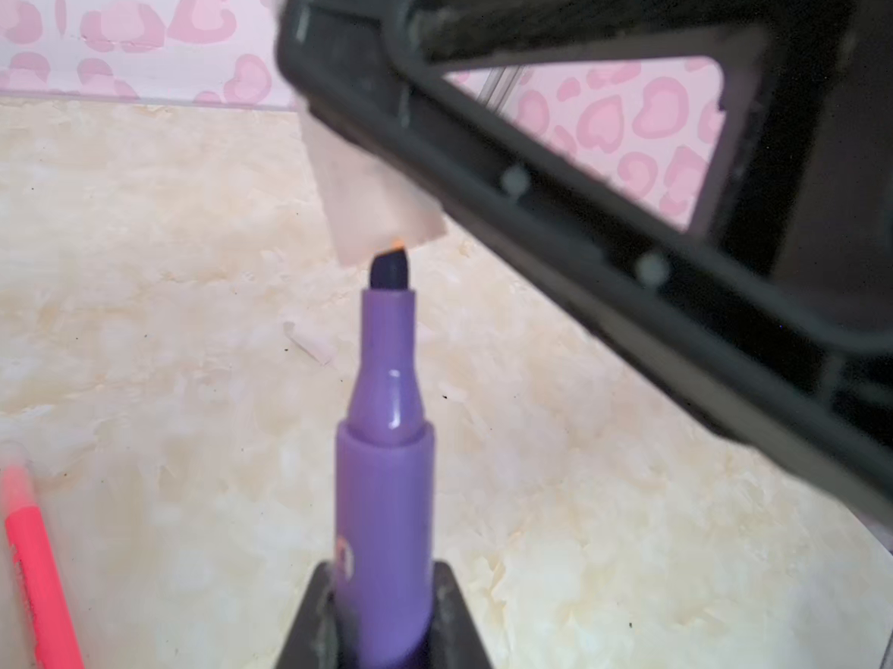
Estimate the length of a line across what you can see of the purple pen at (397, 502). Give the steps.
Real size ≈ 1.4 cm
Edge pixels: (335, 502), (433, 503)
Size in pixels = √((433 - 335)² + (503 - 502)²) = 98 px
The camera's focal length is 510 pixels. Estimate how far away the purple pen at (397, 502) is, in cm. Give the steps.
Depth = focal length × real size / size in pixels = 510 × 1.4 / 98 = 7.3 cm
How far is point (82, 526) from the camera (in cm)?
26.4
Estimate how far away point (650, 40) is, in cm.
7.2
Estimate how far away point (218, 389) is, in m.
0.342
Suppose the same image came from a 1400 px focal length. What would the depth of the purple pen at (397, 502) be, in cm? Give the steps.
Depth = focal length × real size / size in pixels = 1400 × 1.4 / 98 = 20.0 cm
